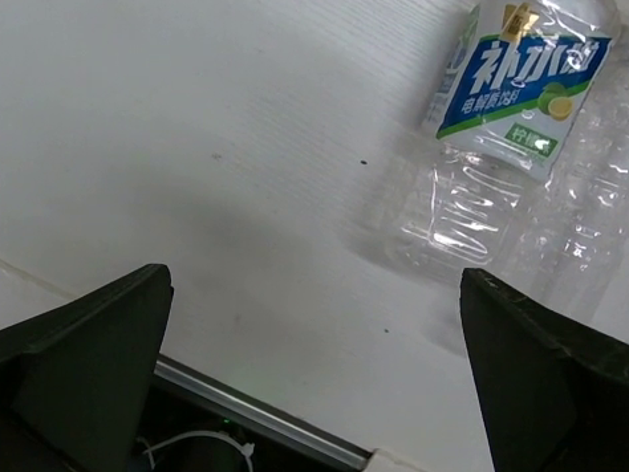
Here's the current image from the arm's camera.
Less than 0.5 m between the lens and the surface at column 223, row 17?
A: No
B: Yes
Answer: B
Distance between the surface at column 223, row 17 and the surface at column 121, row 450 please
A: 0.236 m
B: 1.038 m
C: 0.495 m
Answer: A
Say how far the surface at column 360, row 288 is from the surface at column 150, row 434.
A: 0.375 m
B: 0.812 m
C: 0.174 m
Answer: C
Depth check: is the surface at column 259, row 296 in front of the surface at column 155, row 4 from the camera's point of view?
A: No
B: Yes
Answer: A
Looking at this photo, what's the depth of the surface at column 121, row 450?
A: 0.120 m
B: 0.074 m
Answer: A
